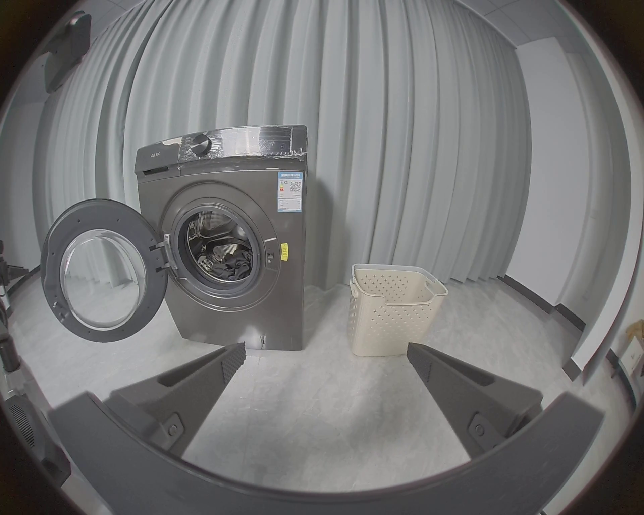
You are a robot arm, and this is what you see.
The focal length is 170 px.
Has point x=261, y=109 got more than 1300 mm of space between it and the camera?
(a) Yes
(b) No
(b)

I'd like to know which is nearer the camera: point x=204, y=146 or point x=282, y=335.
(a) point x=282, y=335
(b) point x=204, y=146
(b)

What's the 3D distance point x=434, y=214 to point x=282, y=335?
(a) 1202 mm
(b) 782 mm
(a)

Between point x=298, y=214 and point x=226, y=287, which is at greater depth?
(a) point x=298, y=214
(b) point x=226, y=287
(b)

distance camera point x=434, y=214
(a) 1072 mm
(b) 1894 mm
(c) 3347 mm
(a)

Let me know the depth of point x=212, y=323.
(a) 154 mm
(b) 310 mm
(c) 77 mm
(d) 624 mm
(d)

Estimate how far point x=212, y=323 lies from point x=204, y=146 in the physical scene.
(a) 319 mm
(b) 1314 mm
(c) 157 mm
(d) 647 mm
(d)

